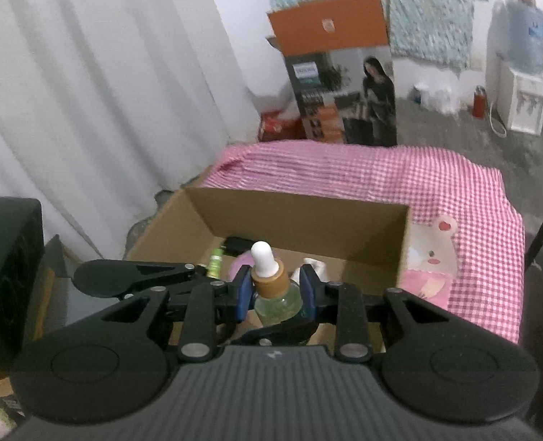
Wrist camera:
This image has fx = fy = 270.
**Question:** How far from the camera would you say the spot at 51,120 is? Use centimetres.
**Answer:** 80.4 cm

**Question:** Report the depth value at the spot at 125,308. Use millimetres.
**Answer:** 76 mm

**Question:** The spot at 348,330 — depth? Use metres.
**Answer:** 0.067 m

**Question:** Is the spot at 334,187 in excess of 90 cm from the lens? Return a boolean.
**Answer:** false

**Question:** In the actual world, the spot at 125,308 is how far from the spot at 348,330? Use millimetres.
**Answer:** 70 mm

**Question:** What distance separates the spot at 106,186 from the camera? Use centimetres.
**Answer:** 113.4 cm

